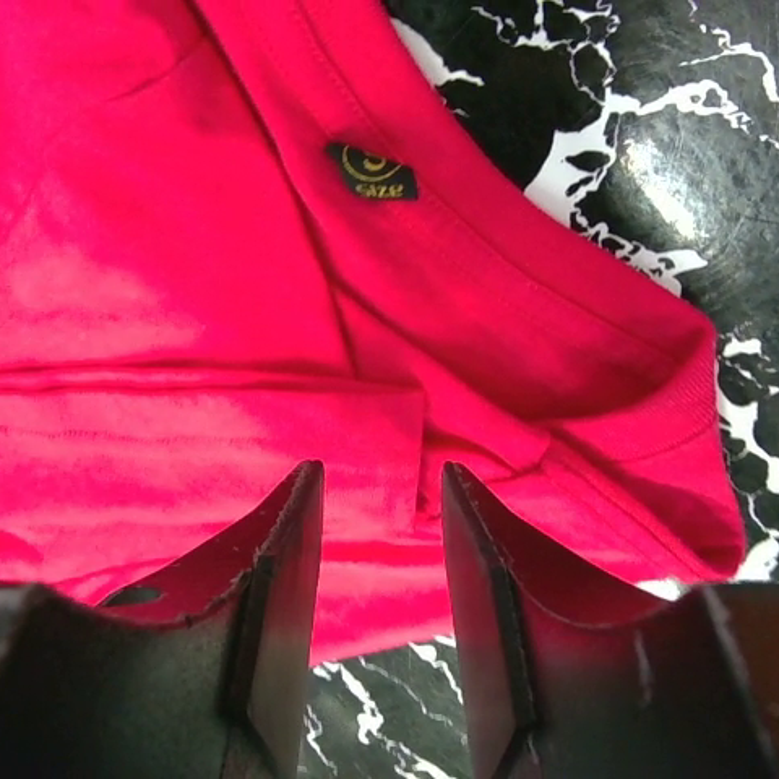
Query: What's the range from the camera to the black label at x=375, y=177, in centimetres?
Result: I'd estimate 13.2 centimetres.
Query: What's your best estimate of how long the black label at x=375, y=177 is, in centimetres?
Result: 1.8 centimetres or so.
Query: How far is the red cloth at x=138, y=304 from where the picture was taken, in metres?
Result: The red cloth at x=138, y=304 sits about 0.161 metres away.
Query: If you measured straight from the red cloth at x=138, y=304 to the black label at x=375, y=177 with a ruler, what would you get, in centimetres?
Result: ~7.1 centimetres
